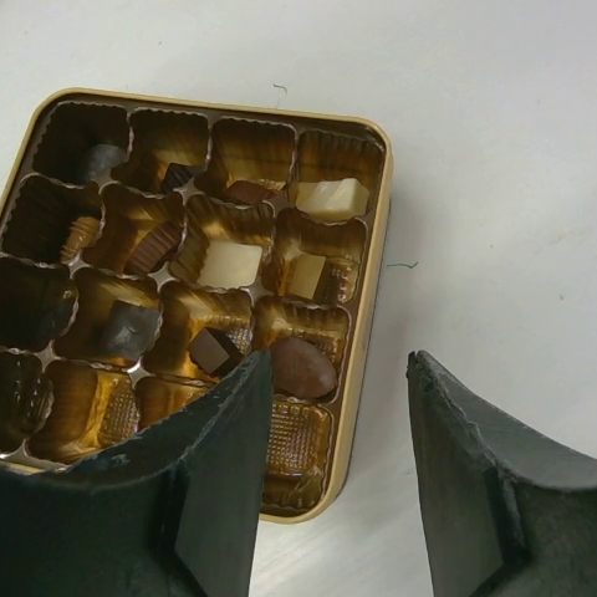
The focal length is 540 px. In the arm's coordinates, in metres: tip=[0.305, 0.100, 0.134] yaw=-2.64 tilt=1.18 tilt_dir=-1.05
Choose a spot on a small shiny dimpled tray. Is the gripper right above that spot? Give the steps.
Small shiny dimpled tray: at (190, 223)
Spot straight below the gripper: (349, 393)
Gap right in the picture ≈ -0.074 m
Gap up in the picture ≈ 0.081 m
Picture right, in the arm's axes = (cos(yaw), sin(yaw)) = (cos(-2.64), sin(-2.64)) = (-0.877, -0.481)
Picture up, in the arm's axes = (-sin(yaw), cos(yaw)) = (0.481, -0.877)
Move = gap right · picture right + gap up · picture up = -0.074 · (-0.877, -0.481) + 0.081 · (0.481, -0.877) = (0.104, -0.035) m
Target = tip + move = (0.305, 0.100) + (0.104, -0.035) = (0.409, 0.065) m
Distance to move = √(0.104² + (-0.035)²) = 0.110 m
Lined up (within 0.02 m)? 0.110 ≥ 0.02, so no
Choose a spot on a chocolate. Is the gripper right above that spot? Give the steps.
Chocolate: at (305, 372)
Spot straight below the gripper: (349, 393)
Gap right in the picture ≈ -0.021 m
Gap up in the picture ≈ 0.013 m
Picture right, in the arm's axes = (cos(yaw), sin(yaw)) = (cos(-2.64), sin(-2.64)) = (-0.877, -0.481)
Picture up, in the arm's axes = (-sin(yaw), cos(yaw)) = (0.481, -0.877)
Move = gap right · picture right + gap up · picture up = -0.021 · (-0.877, -0.481) + 0.013 · (0.481, -0.877) = (0.025, -0.001) m
Target = tip + move = (0.305, 0.100) + (0.025, -0.001) = (0.330, 0.099) m
Distance to move = √(0.025² + (-0.001)²) = 0.025 m
Lined up (within 0.02 m)? 0.025 ≥ 0.02, so no
